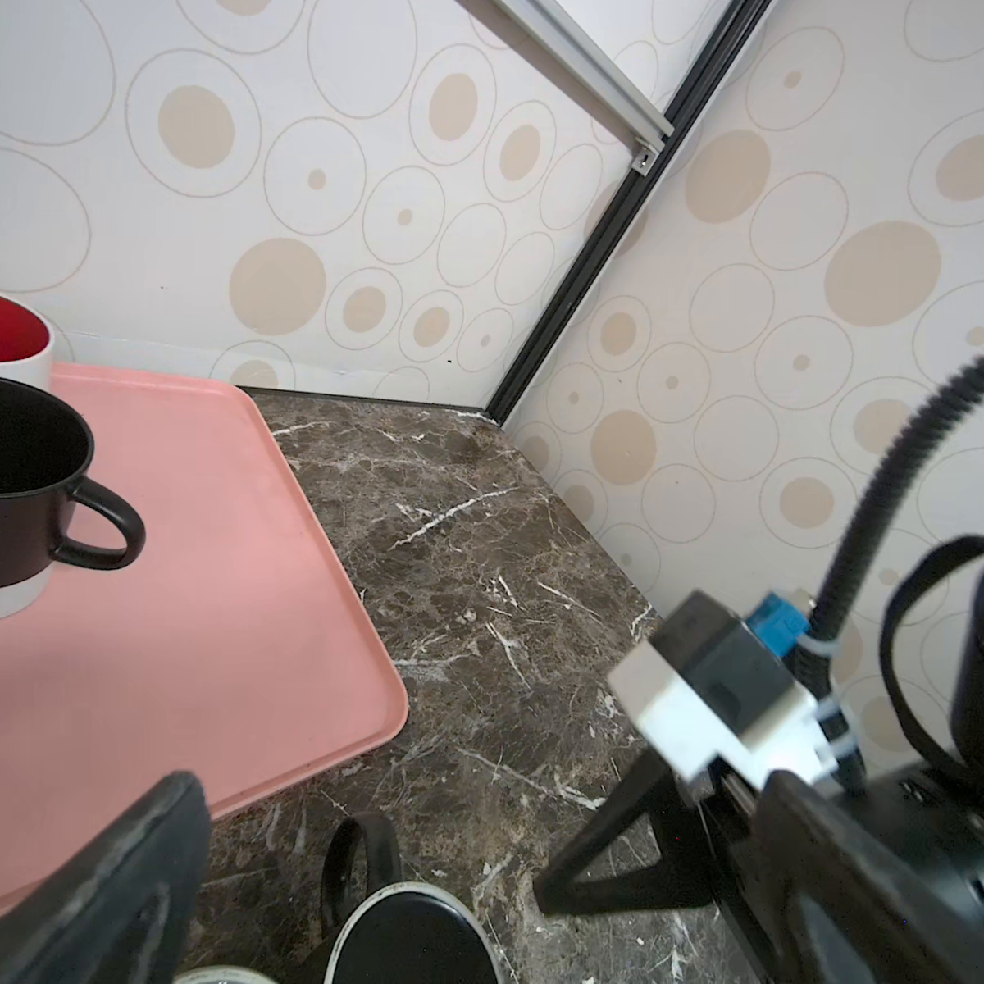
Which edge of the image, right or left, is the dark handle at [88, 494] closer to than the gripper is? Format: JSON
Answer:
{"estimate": "left"}
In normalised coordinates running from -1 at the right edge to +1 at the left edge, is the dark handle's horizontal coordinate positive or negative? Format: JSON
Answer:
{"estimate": "positive"}
